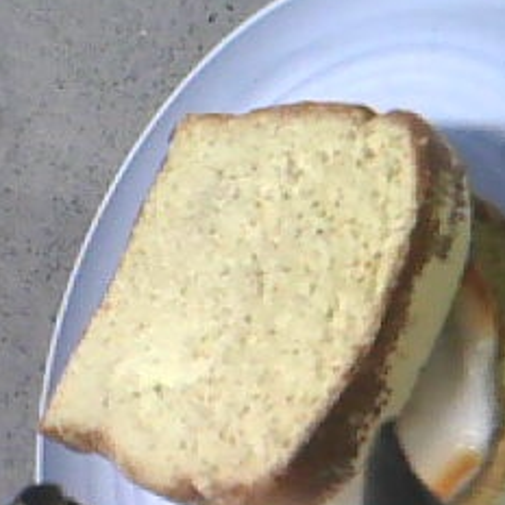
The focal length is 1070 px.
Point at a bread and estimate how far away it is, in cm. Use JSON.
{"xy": [264, 325], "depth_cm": 25.3}
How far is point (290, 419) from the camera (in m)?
0.231
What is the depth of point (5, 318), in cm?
47.6
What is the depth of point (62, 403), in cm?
32.3
